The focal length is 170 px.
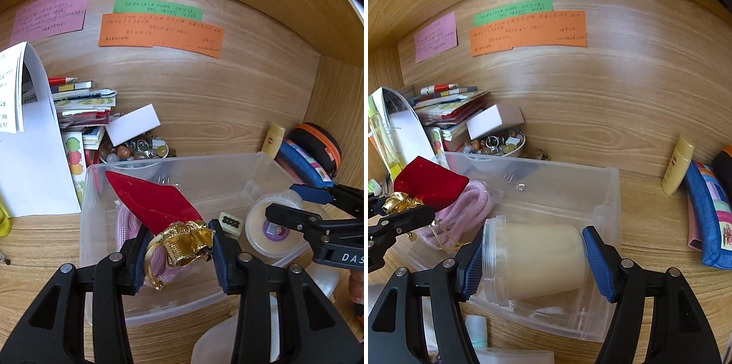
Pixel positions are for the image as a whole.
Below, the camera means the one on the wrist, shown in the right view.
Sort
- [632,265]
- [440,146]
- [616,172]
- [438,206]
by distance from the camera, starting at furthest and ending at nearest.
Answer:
[440,146] > [616,172] > [438,206] > [632,265]

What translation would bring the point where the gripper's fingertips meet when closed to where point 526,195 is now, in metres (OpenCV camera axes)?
(-0.024, -0.020, 0.116)

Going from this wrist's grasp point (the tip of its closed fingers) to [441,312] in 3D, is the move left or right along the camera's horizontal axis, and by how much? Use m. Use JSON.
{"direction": "left", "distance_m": 0.028}

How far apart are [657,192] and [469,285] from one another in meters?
0.300

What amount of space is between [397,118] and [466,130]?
16.0 cm

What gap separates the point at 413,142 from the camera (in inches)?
9.51

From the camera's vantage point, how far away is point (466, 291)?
2.29 inches

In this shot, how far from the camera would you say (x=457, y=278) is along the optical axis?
62 mm

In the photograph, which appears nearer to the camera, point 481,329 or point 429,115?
point 481,329

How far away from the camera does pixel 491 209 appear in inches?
9.21

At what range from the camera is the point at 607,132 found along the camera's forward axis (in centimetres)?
27.6

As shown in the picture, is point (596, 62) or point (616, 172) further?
point (596, 62)

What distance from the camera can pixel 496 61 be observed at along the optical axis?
0.241 metres

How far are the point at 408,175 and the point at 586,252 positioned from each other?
0.611 feet

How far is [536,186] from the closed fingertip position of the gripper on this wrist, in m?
0.103

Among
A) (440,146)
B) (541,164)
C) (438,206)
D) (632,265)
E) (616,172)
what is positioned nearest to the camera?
(632,265)

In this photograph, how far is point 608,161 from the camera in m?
0.307

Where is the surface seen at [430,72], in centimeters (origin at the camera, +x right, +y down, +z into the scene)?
(-27.0, -25.7, 26.9)

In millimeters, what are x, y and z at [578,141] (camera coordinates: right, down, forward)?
(52, -73, 301)

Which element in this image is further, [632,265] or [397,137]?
[397,137]

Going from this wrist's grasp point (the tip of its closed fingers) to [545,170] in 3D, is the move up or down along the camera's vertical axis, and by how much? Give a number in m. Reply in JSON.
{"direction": "up", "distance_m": 0.053}

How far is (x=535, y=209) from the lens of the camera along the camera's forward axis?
23.9cm

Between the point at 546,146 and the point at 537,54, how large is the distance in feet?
0.557

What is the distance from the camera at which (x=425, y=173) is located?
0.516 feet

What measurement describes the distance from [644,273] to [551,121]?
0.275m

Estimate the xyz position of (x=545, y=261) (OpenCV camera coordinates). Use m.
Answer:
(-0.002, 0.046, 0.094)

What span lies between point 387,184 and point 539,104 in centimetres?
38.8
